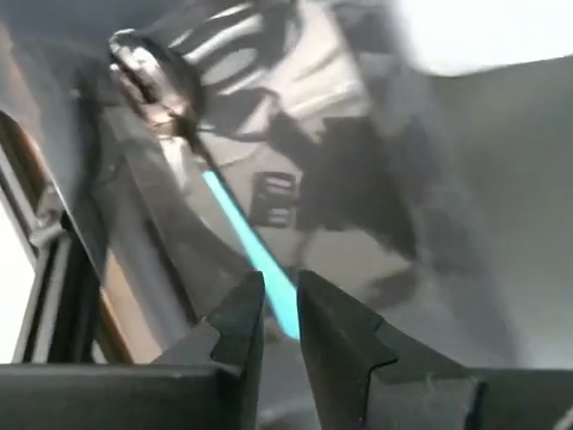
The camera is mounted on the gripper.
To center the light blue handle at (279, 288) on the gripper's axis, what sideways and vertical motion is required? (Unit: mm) 10 millimeters to the right; 52 millimeters down.
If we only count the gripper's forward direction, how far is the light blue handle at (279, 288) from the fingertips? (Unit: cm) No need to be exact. 9 centimeters.
